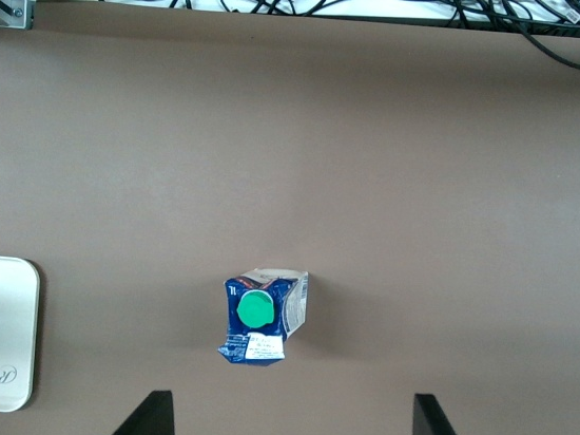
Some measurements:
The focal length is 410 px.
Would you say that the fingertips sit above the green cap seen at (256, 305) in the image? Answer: No.
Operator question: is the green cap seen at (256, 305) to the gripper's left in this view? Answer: Yes.
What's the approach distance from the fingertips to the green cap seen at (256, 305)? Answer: Approximately 20.6 centimeters.
